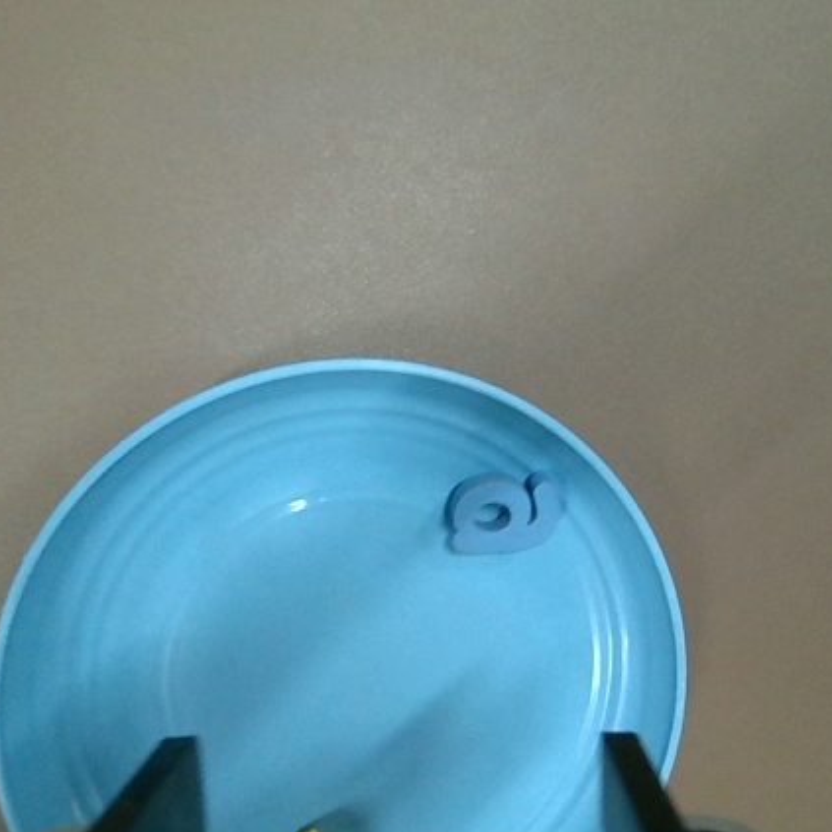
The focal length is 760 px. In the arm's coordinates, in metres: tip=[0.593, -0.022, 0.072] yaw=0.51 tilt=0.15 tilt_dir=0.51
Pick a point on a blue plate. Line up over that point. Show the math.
Blue plate: pixel (248, 585)
Spot straight below the gripper: (378, 639)
Error right in the image ≈ -0.039 m
Error up in the image ≈ 0.020 m
Image right, in the arm's axes = (cos(yaw), sin(yaw)) = (cos(0.51), sin(0.51)) = (0.873, 0.488)
Image up, in the arm's axes = (-sin(yaw), cos(yaw)) = (-0.488, 0.873)
Move = error right × image right + error up × image up = -0.039 × (0.873, 0.488) + 0.020 × (-0.488, 0.873) = (-0.044, -0.002) m
Goal = tip + move = (0.593, -0.022) + (-0.044, -0.002) = (0.549, -0.024) m
Length of the move = √((-0.044)² + (-0.002)²) = 0.044 m
Lined up already (within 0.02 m)? 0.044 ≥ 0.02, so no
